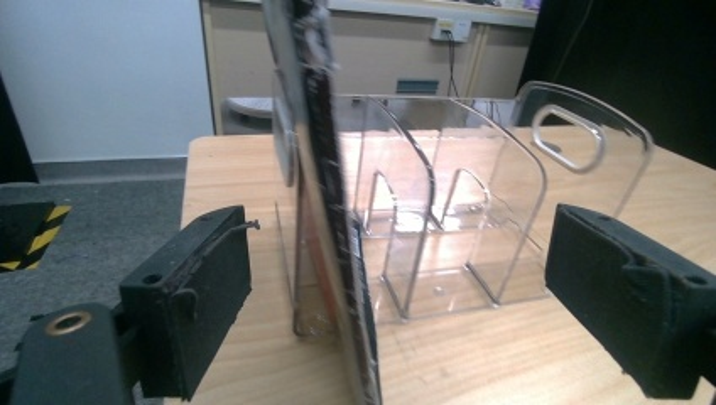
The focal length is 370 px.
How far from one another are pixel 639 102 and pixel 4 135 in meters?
2.218

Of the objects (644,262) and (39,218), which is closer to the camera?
(644,262)

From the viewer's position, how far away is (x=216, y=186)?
0.396 m

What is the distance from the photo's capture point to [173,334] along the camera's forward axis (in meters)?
0.062

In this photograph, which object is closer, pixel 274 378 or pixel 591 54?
pixel 274 378

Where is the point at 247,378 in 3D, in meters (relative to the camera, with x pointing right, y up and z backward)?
(-0.069, -0.109, -0.225)

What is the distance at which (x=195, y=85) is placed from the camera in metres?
1.408

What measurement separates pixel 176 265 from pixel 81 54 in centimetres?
158.0

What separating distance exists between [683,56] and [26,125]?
2365 mm

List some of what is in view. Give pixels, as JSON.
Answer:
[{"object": "magazine", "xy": [326, 210]}, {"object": "rack", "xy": [456, 194]}]

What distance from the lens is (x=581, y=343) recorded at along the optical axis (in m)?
0.271

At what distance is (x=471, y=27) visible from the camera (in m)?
1.629

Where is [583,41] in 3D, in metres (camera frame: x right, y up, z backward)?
(0.884, 0.635, -1.429)

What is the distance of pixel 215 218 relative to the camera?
0.281 feet

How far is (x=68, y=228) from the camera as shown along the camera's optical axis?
119.4cm

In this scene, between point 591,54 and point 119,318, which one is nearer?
point 119,318

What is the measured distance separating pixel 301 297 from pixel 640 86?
174.6cm

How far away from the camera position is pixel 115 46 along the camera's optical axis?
126.2cm
